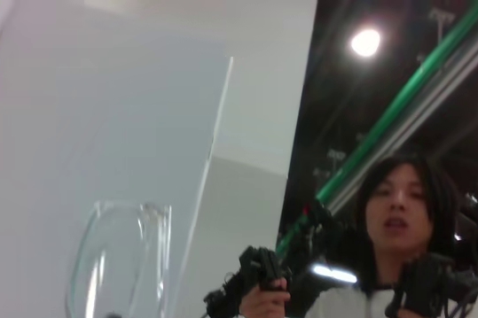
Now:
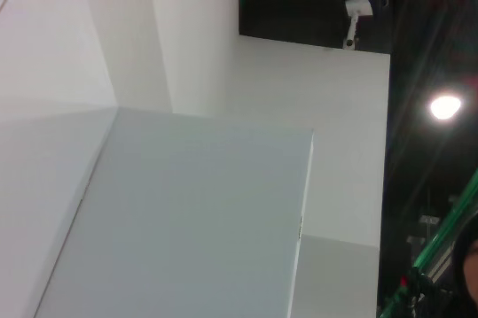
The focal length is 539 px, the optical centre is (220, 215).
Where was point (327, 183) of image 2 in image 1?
[244, 108]
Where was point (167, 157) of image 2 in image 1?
[73, 56]
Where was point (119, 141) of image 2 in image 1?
[18, 31]
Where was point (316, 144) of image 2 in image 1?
[237, 66]
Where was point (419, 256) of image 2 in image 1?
[322, 188]
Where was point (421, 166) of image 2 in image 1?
[336, 100]
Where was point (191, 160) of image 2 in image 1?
[101, 63]
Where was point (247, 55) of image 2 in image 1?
out of view
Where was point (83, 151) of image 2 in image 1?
out of view
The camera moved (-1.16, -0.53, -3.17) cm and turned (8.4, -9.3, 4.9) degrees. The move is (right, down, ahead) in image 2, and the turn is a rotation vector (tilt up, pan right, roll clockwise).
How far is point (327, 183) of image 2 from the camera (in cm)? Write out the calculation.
Match in image 1: (244, 108)
Lens distortion: small
Corrected for the turn = (244, 108) rotated by (-8.4, 9.3, -4.9) degrees = (326, 182)
Shift in x = 326 - 327 = -1 px, too small to triangulate
Depth ≈ 233.6 cm
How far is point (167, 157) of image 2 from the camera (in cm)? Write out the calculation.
Match in image 1: (73, 56)
Lens distortion: small
Corrected for the turn = (73, 56) rotated by (-8.4, 9.3, -4.9) degrees = (158, 151)
Shift in x = 158 - 167 = -9 px, too small to triangulate
Depth ≈ 101.2 cm
